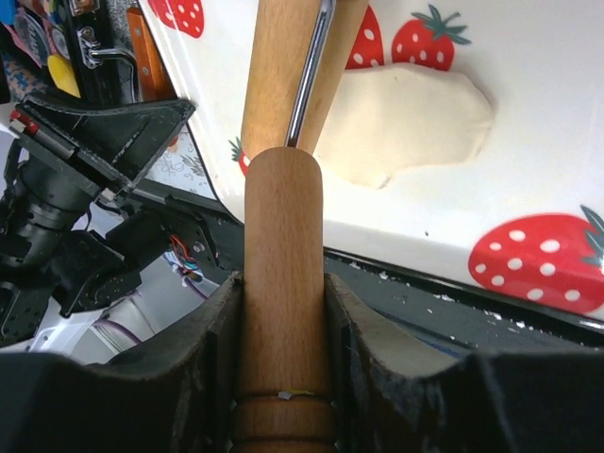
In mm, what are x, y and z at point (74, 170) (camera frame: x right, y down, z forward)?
(-178, -44, 312)

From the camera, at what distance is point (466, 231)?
25.4 centimetres

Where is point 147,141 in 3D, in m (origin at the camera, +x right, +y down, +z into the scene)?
(-0.126, -0.070, 0.329)

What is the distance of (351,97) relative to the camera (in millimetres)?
244

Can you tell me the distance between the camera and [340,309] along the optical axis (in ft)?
0.356

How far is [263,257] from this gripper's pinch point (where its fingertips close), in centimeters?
2.6

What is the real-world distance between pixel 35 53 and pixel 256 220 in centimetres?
44.8

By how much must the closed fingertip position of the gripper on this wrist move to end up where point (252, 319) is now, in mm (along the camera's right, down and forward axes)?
(-8, 7, -30)

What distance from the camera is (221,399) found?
0.099 metres

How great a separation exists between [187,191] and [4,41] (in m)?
0.292

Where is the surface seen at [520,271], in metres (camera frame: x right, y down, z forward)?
(0.128, 0.026, 0.244)

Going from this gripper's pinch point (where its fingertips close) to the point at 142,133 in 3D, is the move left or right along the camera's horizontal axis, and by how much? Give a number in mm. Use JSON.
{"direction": "left", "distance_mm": 124}

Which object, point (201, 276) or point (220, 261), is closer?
point (220, 261)

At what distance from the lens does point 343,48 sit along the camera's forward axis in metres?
0.165

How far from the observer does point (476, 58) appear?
0.635 feet

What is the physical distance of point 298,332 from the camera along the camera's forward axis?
0.115m

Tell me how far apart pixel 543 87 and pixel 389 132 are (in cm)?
8.1

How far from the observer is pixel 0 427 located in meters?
0.030

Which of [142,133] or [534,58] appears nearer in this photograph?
[534,58]

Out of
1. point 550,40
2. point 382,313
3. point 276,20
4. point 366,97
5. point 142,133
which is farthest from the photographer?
point 382,313

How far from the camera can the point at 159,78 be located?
0.343m

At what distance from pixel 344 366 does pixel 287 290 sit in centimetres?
2.8

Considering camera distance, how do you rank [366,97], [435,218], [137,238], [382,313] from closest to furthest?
[366,97] → [435,218] → [382,313] → [137,238]

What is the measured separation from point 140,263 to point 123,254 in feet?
0.085

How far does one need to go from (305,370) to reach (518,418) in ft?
0.270

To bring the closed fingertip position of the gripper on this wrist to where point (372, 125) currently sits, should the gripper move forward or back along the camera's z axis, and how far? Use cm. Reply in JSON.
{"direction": "forward", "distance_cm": 9.8}

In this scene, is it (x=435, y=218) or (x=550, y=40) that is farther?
(x=435, y=218)
